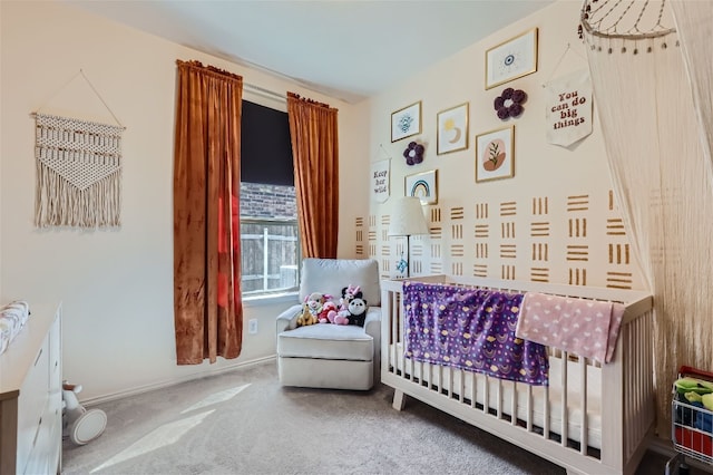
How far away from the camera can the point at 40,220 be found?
1971mm

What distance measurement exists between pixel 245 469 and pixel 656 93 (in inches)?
94.6

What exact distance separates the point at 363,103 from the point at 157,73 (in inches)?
70.4

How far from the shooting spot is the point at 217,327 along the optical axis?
8.47 feet

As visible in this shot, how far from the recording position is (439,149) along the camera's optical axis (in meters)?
2.69

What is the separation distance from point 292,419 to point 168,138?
6.70 ft

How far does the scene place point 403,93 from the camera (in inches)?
118

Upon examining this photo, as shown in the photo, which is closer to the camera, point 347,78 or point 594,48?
point 594,48

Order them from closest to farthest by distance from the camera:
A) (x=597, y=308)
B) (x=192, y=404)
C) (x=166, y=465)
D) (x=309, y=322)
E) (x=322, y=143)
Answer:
(x=597, y=308)
(x=166, y=465)
(x=192, y=404)
(x=309, y=322)
(x=322, y=143)

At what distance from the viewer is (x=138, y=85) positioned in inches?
90.7

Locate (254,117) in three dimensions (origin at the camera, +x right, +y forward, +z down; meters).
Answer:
(-0.86, 2.88, -1.01)

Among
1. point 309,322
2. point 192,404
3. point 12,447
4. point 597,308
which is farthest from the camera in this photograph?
point 309,322

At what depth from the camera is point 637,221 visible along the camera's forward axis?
4.99ft

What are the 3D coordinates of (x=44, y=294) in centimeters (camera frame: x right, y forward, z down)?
(-181, 198, 33)

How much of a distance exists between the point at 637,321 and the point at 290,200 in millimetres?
2573

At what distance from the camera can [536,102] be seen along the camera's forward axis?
6.94 ft

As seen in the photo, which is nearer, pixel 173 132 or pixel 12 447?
pixel 12 447

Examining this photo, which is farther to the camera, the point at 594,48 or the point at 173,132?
the point at 173,132

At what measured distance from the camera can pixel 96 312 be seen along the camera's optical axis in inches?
84.9

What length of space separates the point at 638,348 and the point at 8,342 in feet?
7.27

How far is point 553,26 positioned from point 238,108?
7.22ft

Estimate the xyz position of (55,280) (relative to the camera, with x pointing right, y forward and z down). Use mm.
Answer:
(-1776, 2018, 253)

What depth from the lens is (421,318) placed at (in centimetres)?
191
